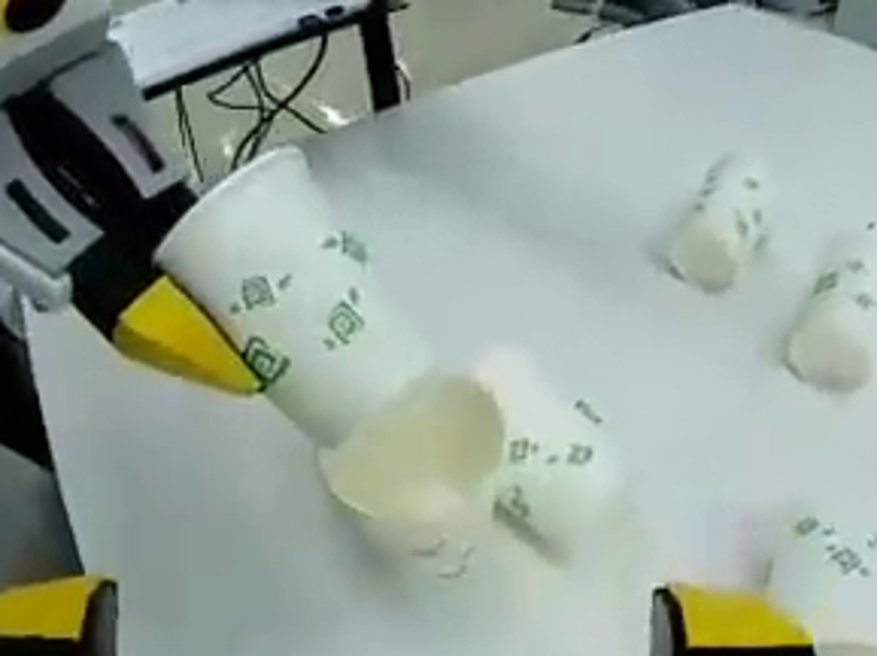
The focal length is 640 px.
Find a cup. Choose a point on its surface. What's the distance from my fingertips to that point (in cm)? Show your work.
Where the fingertips would meet: at (431, 542), depth ≈ 12.8 cm
Cup: at (271, 262), depth ≈ 18.2 cm
Forward = object depth - fingertip depth = 18.2 - 12.8 = 5.4 cm
Right of the fingertips ≈ -4.2 cm
Down from the fingertips ≈ -6.1 cm
Distance = sqrt(forward^2 + right^2 + down^2) = sqrt(5.4^2 + (-4.2)^2 + (-6.1)^2) = 9.2 cm
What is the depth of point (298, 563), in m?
0.296
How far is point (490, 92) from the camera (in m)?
0.717
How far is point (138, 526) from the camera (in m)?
0.322
